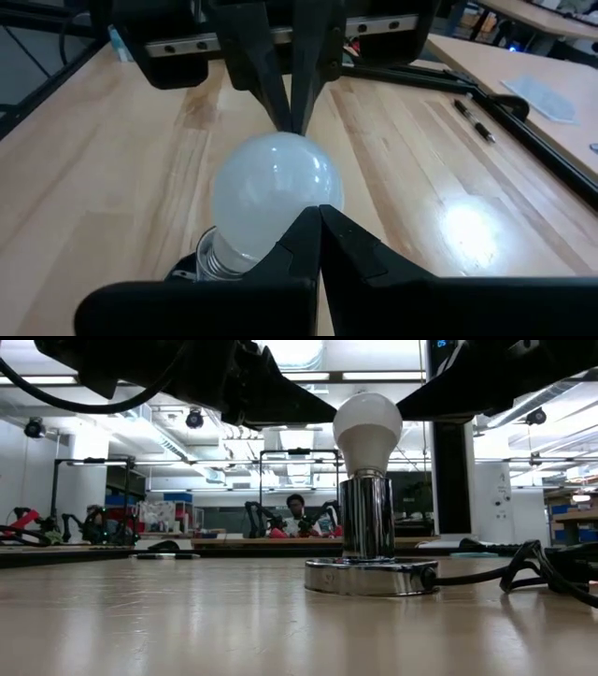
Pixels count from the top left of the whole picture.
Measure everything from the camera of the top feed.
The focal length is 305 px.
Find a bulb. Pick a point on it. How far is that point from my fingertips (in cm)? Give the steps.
Where the fingertips would meet: at (327, 218), depth ≈ 10.9 cm
Bulb: at (275, 195), depth ≈ 11.1 cm
Ahead = object depth - fingertip depth = 11.1 - 10.9 = 0.2 cm
Right of the fingertips ≈ -1.9 cm
Down from the fingertips ≈ -0.8 cm
Straight-line distance = √(ahead² + right² + down²) = √(0.2² + (-1.9)² + (-0.8)²) = 2.1 cm
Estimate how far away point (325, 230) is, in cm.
8.6
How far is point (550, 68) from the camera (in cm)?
97.8
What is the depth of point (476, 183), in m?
0.402
